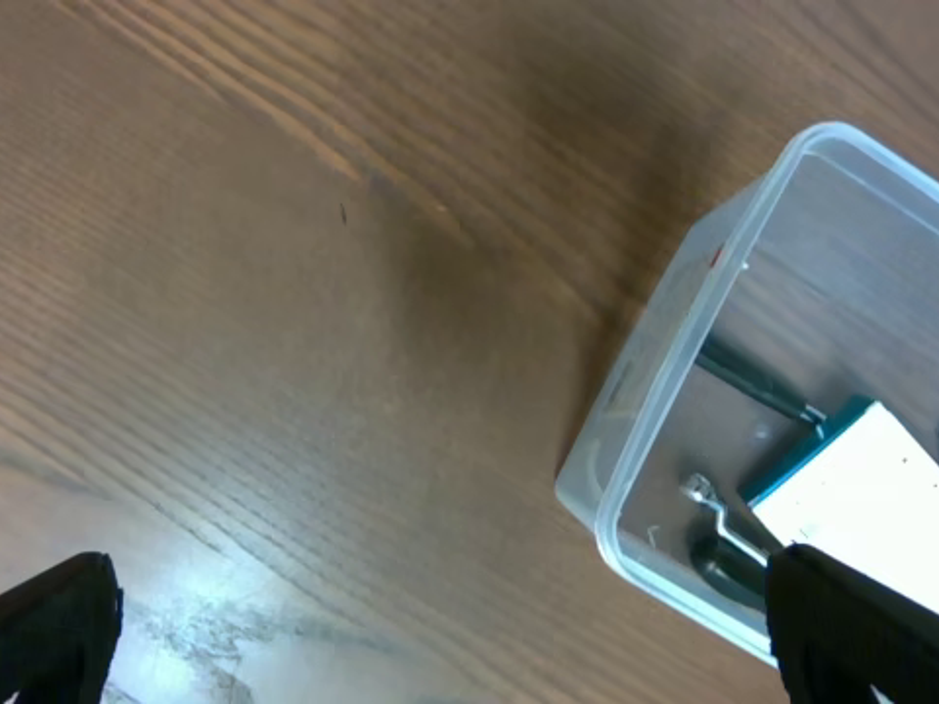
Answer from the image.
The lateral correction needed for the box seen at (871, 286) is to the right.
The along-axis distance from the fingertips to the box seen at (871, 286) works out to 0.25 m.
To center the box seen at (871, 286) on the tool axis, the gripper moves 0.22 m right and 0.05 m down.
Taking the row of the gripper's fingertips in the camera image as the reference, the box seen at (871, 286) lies above it.
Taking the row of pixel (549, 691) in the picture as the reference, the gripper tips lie above it.
